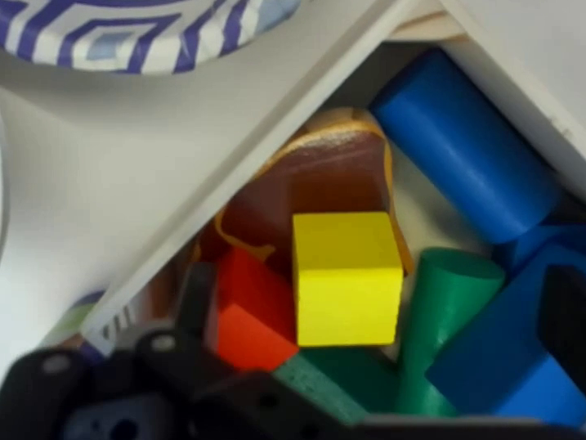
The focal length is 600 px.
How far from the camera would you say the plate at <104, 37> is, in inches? 6.7
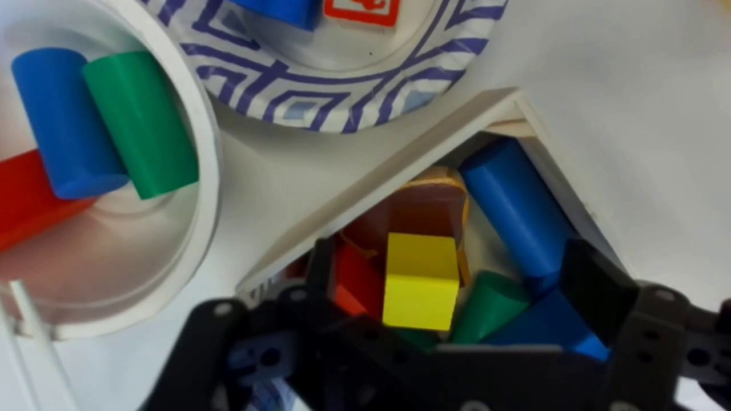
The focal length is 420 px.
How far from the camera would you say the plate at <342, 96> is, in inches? 7.1
